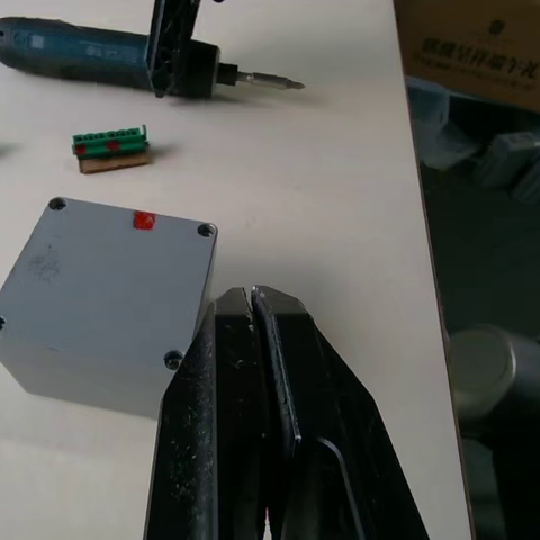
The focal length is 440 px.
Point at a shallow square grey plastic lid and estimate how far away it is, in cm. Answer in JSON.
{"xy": [104, 295], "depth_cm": 16.8}
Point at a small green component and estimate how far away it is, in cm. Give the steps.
Pixel: (123, 141)
Endpoints: (72, 149), (146, 138)
Span in the image = √((146 - 72)² + (149 - 138)²) = 75 px
Physical span ≈ 4.8 cm
Distance = focal length · physical span / span in the image = 440 · 4.8 / 75 = 28.2 cm
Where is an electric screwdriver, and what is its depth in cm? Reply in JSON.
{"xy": [61, 50], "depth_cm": 31.8}
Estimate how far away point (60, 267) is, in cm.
17.6
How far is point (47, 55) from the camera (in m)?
0.321
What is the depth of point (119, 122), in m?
0.322
